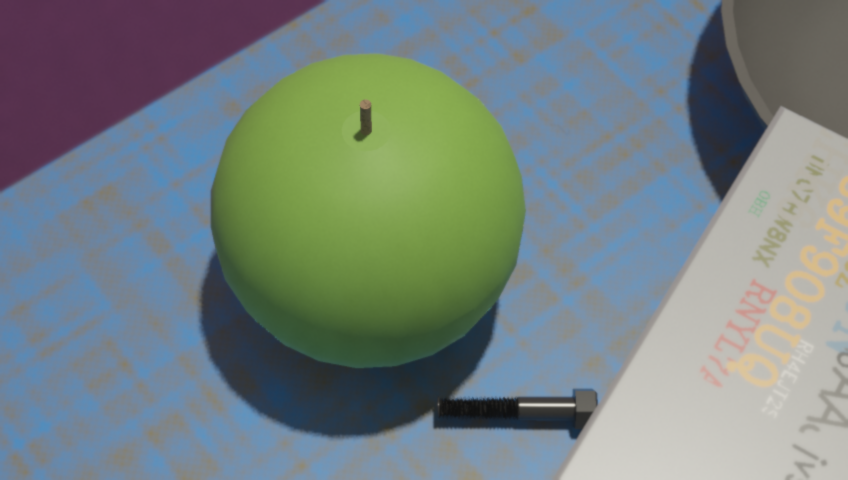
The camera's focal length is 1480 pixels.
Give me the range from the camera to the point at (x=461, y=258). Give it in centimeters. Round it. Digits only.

33

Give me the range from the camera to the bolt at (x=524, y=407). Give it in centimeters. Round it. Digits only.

36

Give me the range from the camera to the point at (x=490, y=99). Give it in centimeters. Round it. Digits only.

41

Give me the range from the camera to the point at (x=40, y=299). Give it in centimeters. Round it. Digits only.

38

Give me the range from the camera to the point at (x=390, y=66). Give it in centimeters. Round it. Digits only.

34

